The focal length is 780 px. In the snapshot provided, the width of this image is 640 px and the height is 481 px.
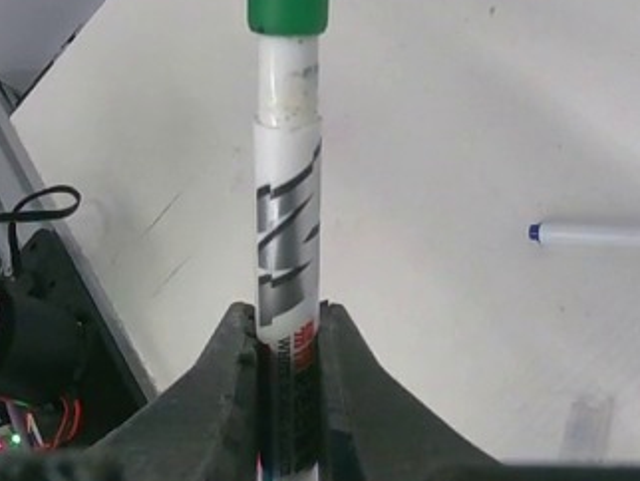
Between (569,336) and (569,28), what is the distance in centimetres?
14.9

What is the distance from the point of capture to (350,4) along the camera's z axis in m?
0.450

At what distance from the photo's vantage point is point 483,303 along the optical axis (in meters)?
0.346

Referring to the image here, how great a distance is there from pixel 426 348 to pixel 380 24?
0.618 feet

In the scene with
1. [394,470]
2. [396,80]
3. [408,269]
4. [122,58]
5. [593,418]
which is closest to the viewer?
[394,470]

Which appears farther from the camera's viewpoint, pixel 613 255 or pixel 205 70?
pixel 205 70

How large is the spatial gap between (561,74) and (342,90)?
122 mm

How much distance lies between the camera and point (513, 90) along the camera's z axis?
1.226ft

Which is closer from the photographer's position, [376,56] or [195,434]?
[195,434]

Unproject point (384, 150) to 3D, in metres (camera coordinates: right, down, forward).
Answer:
(0.033, -0.047, 0.402)

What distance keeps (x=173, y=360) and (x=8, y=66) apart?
38.1 centimetres

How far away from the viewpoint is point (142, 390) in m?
0.436

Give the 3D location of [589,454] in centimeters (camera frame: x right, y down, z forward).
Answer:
(10.3, 8.2, 30.0)

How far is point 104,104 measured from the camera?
0.546 metres

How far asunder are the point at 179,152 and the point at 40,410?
178mm

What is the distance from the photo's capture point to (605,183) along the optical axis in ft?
1.098

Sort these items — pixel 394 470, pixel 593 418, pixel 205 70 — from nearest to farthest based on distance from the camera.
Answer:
pixel 394 470, pixel 593 418, pixel 205 70

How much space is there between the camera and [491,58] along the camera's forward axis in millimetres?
387

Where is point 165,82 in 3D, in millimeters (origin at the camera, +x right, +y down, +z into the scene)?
(-104, -106, 517)

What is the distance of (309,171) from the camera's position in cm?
11.3

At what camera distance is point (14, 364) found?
1.356ft

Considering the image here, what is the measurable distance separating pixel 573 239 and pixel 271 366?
0.235 meters

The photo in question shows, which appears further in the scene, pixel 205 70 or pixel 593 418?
pixel 205 70
